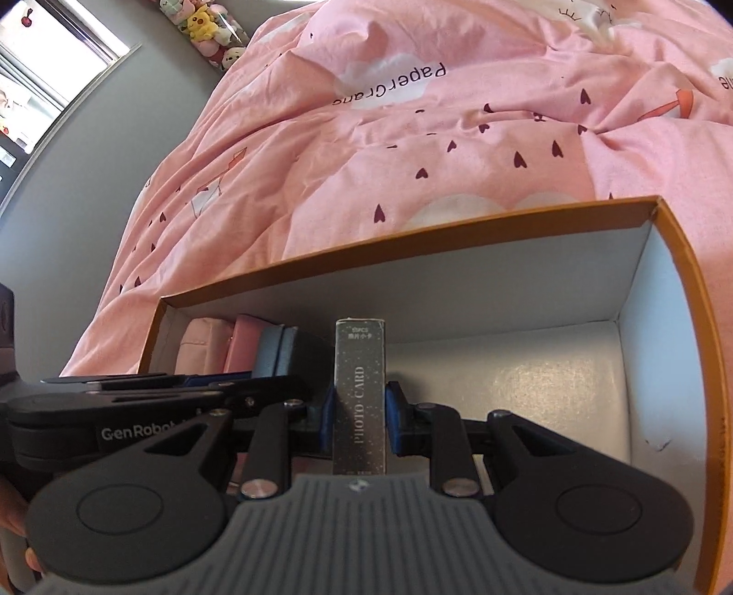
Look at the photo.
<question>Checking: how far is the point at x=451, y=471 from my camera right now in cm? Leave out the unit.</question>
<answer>6.2</answer>
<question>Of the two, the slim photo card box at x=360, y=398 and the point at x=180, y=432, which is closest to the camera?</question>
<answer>point at x=180, y=432</answer>
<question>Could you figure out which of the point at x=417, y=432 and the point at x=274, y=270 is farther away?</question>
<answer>point at x=274, y=270</answer>
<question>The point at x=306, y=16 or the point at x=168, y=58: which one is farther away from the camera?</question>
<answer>point at x=168, y=58</answer>
